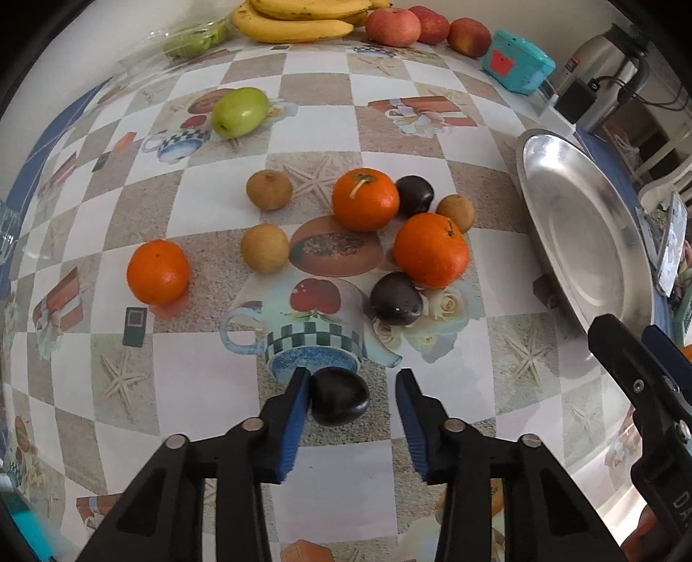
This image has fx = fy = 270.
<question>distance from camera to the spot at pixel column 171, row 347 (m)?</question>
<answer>0.12 m</answer>
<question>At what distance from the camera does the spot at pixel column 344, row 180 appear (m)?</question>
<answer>0.13 m</answer>
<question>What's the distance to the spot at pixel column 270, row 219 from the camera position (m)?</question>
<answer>0.15 m</answer>
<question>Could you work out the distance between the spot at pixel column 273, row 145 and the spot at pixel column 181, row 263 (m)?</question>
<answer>0.11 m</answer>
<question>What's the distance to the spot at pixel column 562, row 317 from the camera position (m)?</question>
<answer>0.15 m</answer>
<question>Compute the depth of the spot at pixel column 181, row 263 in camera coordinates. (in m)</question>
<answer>0.12 m</answer>
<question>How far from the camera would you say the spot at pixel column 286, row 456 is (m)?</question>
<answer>0.07 m</answer>
